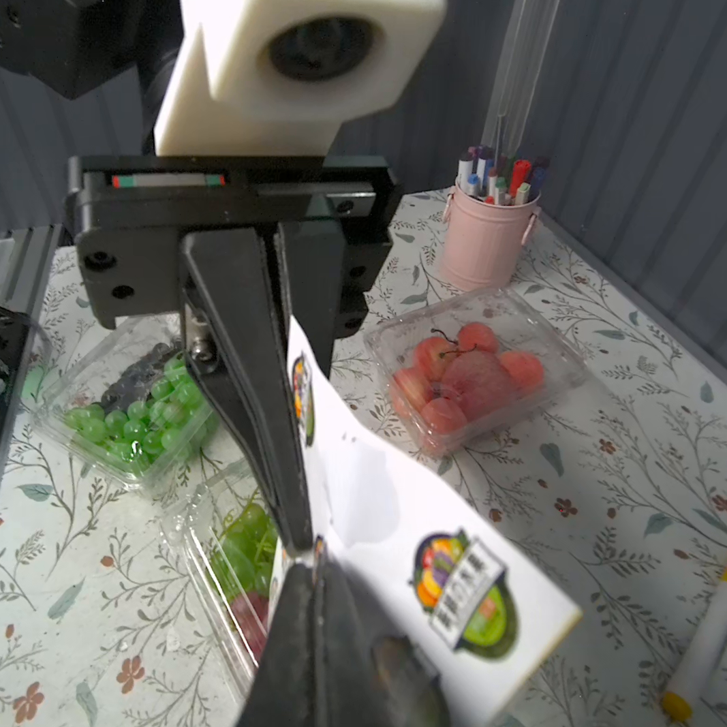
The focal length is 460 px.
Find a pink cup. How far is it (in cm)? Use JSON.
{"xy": [487, 233], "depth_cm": 52.1}
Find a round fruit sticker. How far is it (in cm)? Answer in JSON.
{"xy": [301, 383], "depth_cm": 11.1}
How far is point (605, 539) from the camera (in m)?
0.365
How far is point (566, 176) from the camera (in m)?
0.693
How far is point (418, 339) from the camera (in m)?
0.467
